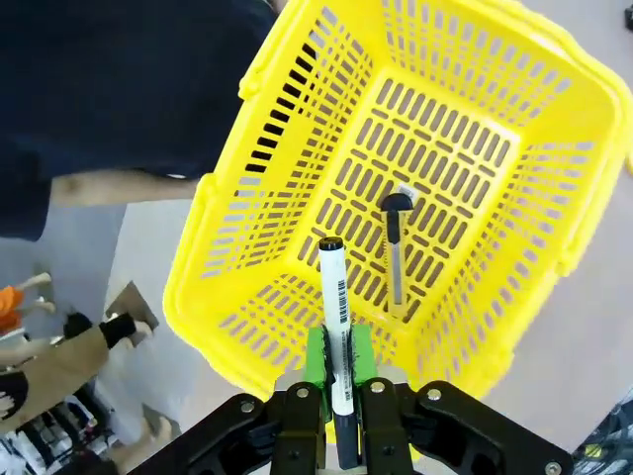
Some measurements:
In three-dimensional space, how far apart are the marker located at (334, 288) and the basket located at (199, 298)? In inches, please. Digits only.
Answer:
8.7
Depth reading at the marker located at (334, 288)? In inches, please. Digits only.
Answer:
5.2
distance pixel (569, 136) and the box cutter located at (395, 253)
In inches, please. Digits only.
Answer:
8.9
